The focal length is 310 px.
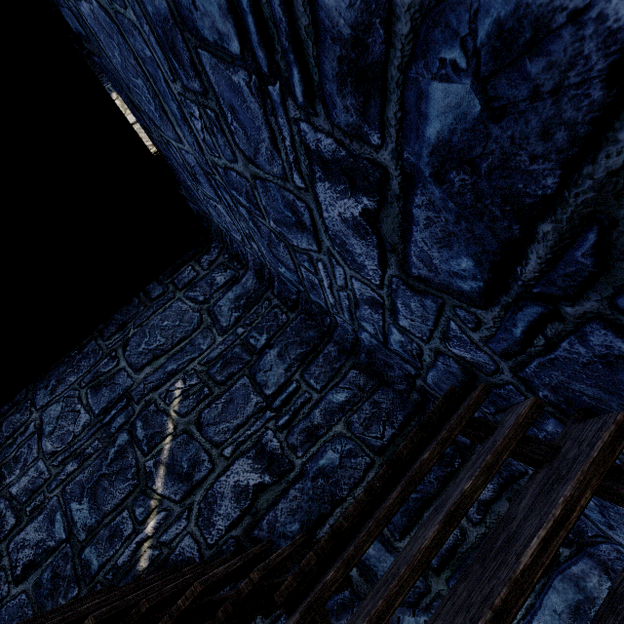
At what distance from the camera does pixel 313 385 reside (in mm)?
4137

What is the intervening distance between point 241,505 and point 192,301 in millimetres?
3092

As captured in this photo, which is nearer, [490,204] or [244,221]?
[490,204]

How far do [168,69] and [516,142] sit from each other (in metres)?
2.47

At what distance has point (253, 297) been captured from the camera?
496 cm

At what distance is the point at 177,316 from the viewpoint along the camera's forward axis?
5.09 m

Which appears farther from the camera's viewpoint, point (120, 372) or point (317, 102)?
point (120, 372)

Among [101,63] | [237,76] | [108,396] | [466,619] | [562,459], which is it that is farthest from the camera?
[108,396]

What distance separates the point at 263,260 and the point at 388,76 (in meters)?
3.61

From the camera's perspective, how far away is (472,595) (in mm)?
1149

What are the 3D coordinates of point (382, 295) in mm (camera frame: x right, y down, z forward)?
(537, -122, 2369)

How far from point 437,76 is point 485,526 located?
3874 mm

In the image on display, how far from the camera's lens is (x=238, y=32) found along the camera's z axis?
56.4 inches

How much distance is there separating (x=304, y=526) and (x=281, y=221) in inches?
128

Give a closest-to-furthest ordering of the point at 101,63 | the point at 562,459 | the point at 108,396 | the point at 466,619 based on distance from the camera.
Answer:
the point at 466,619
the point at 562,459
the point at 101,63
the point at 108,396

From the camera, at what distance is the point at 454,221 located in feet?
4.26

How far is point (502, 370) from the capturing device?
1.88m

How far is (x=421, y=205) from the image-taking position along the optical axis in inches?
54.0

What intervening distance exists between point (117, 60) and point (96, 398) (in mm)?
4302

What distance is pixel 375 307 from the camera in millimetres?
2645

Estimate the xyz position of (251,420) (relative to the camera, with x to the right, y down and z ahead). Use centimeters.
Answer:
(-80, 143, 409)

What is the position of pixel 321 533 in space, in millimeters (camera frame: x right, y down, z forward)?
(100, 2406, 3385)

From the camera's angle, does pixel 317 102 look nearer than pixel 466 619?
No
